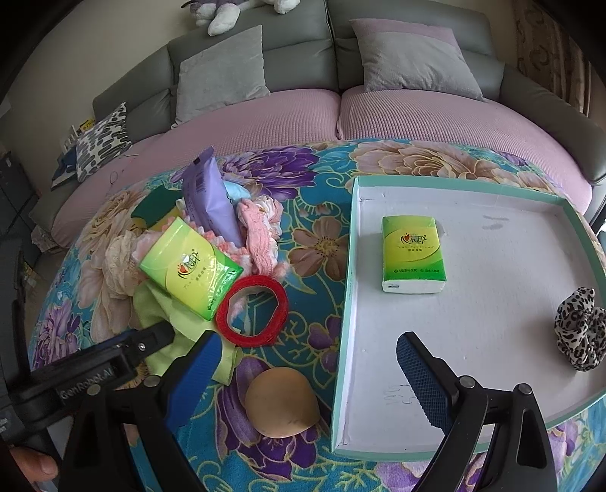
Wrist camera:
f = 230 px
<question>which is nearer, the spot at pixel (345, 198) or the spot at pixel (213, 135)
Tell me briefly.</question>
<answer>That would be the spot at pixel (345, 198).</answer>
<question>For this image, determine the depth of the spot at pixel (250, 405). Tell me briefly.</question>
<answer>The spot at pixel (250, 405) sits about 0.129 metres away.</answer>
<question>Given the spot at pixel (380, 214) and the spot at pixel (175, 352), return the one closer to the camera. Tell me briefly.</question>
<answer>It's the spot at pixel (175, 352).</answer>
